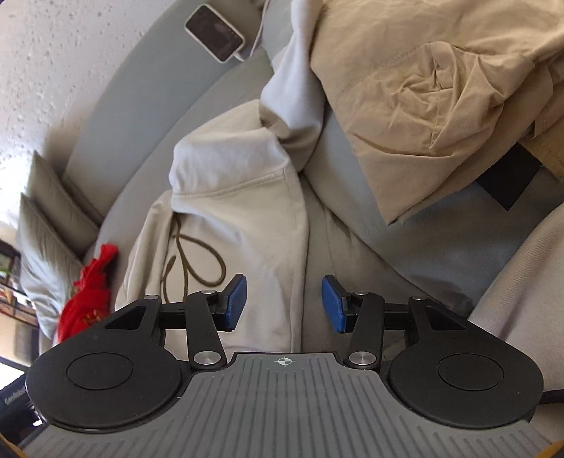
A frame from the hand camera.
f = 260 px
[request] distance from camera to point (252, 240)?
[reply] 7.6 inches.
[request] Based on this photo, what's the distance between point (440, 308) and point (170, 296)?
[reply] 8.7 inches.
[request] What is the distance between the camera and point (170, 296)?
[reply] 8.7 inches.
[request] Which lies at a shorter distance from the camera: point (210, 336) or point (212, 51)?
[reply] Point (210, 336).
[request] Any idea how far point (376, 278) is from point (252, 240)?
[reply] 3.7 inches.
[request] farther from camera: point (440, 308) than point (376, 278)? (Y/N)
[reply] N.
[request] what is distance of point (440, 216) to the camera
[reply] 4.7 inches.
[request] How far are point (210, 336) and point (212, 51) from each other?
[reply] 24.3 inches.
